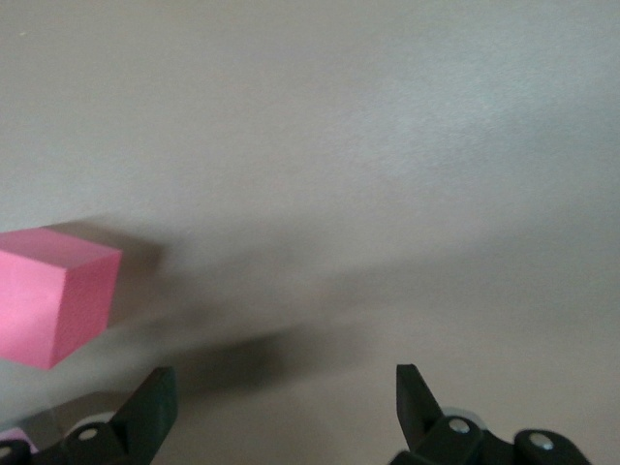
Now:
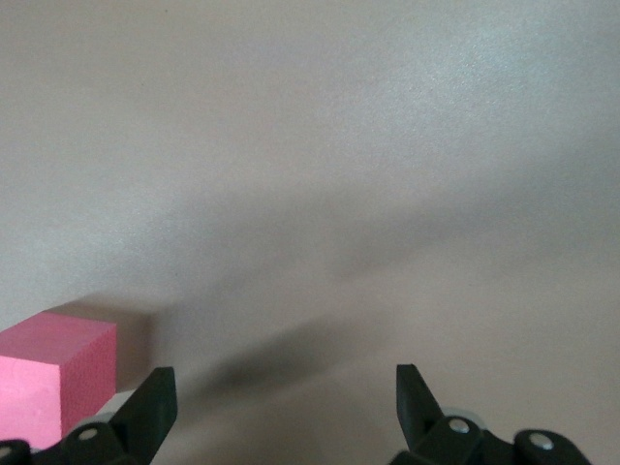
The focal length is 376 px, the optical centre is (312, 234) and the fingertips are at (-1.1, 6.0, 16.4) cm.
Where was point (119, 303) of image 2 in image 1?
[128, 229]
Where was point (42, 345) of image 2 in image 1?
[45, 251]
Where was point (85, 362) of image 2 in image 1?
[87, 279]
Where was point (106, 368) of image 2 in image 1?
[104, 295]
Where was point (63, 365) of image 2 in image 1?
[69, 271]
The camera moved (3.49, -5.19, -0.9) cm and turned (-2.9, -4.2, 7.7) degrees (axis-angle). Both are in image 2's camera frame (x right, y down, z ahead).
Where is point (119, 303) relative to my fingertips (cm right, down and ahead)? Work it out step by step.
In image 1: (128, 229)
Lens distortion: small
Without the rotation = (128, 229) rotated by (2.9, 4.2, -7.7) degrees = (161, 233)
Shift in y = 233 - 303 = -70 px
Pixels from centre = 233 - 234 = -1 px
Depth = (focal length * move down - pixels from centre * move ahead) / shift = (376 * (-5.19) - (-1) * (-0.9)) / (-70) = (-1951.44 - 0.9) / (-70) = -1952.34 / (-70) = 27.9 cm
Right of the camera = (x - centre x) * depth / focal length = (119 - 312) * 27.9 / 376 = -14.3 cm
Down from the camera = (y - centre y) * depth / focal length = (303 - 234) * 27.9 / 376 = 5.1 cm
From the fingertips = (right, down, depth) - fingertips = (-14.3, 5.1, 27.9) - (-1.1, 6.0, 16.4) = (-13.2, -0.9, 11.5) cm
Between the fingers? no
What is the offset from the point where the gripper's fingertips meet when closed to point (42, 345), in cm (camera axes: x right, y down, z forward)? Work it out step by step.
In image 1: (45, 251)
Lens distortion: small
Without the rotation = (45, 251) rotated by (2.9, 4.2, -7.7) degrees = (88, 264)
Shift in y = 264 - 345 = -81 px
Pixels from centre = 264 - 234 = 30 px
Depth = (focal length * move down - pixels from centre * move ahead) / shift = (376 * (-5.19) - 30 * (-0.9)) / (-81) = (-1951.44 - (-27)) / (-81) = -1924.44 / (-81) = 23.8 cm
Right of the camera ~ -17.4 cm
Down from the camera ~ 7.1 cm
From the fingertips = (right, down, depth) - fingertips = (-17.4, 7.1, 23.8) - (-1.1, 6.0, 16.4) = (-16.3, 1.1, 7.4) cm
Between the fingers? no
